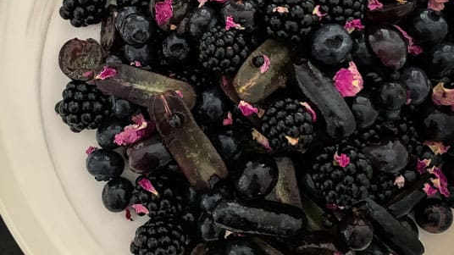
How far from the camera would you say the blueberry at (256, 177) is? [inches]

Approximately 10.1 in

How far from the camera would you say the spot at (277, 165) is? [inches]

Approximately 10.3 in

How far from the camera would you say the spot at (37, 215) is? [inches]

Approximately 11.3 in

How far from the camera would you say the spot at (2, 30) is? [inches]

Approximately 11.2 in

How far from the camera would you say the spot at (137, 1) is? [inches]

Approximately 10.6 in

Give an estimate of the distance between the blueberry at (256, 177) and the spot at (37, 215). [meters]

Approximately 0.091 m

